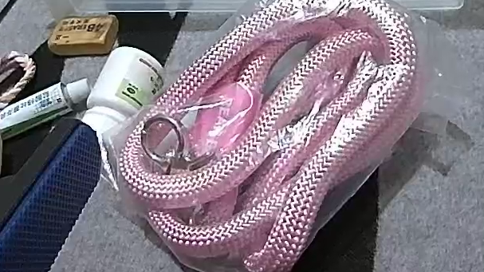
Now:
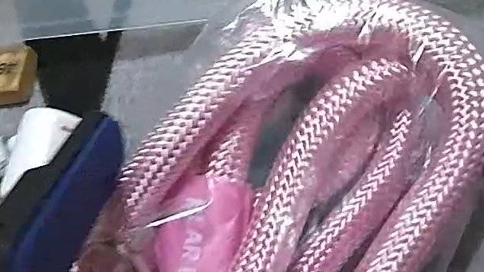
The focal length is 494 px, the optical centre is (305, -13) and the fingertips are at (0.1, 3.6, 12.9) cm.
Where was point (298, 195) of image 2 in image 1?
[289, 105]
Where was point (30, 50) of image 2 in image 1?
[114, 18]
